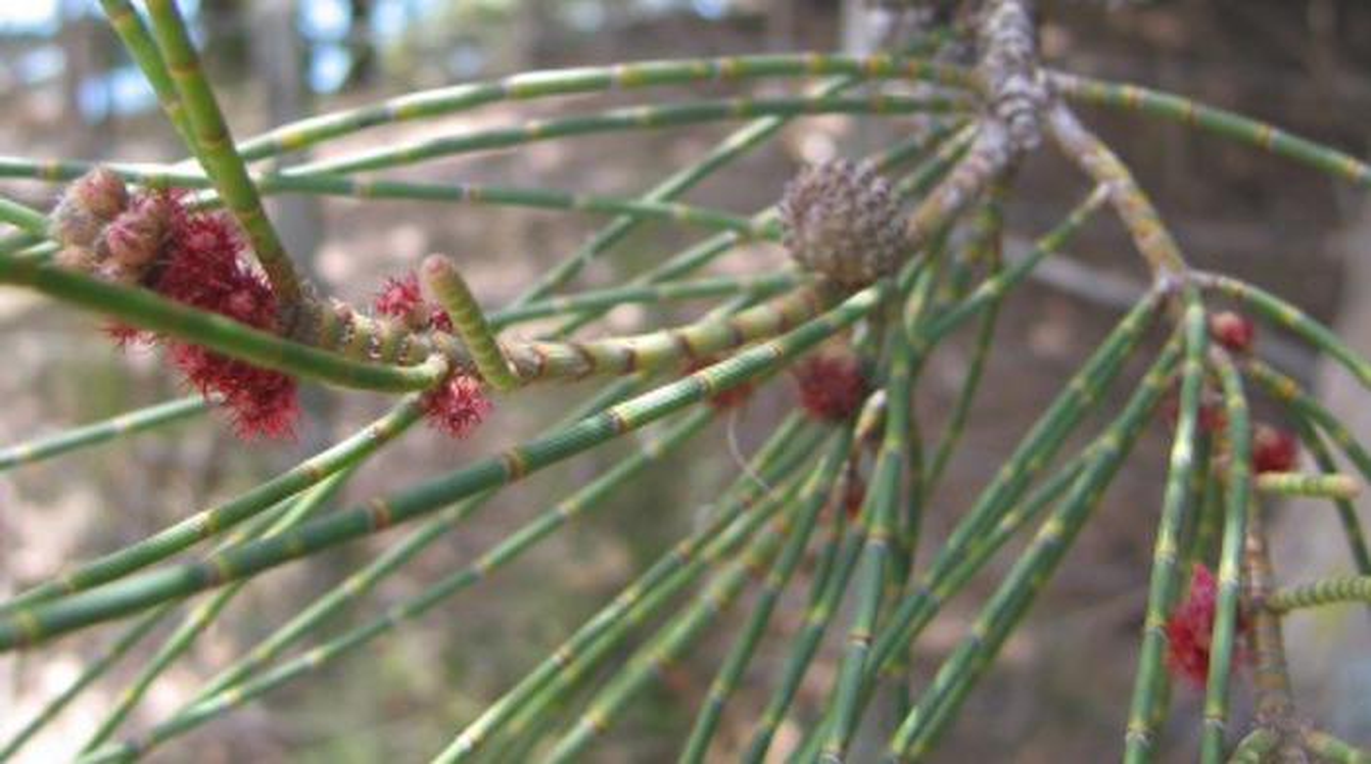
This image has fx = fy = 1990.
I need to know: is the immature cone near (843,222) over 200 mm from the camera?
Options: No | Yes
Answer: No
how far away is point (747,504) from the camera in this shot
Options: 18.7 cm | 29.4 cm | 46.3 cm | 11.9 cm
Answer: 18.7 cm
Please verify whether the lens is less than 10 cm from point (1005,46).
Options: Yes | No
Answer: No
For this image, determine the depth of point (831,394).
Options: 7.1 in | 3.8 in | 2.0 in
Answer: 7.1 in
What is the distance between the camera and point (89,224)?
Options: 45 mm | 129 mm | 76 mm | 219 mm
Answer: 129 mm
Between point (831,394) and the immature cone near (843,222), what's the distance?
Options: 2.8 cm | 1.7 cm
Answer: 1.7 cm
